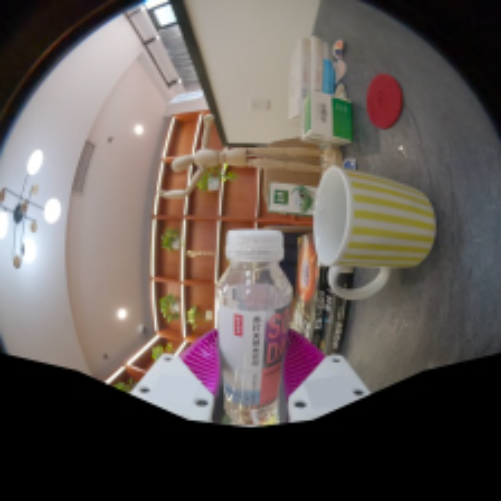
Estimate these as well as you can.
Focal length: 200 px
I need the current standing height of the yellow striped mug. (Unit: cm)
around 10 cm
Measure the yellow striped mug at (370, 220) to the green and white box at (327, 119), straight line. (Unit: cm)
around 24 cm
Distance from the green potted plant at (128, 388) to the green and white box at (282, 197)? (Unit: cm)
around 201 cm
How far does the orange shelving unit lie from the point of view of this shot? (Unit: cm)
around 245 cm
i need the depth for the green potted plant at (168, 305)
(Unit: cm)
around 232 cm
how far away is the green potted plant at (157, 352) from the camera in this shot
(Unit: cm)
around 197 cm
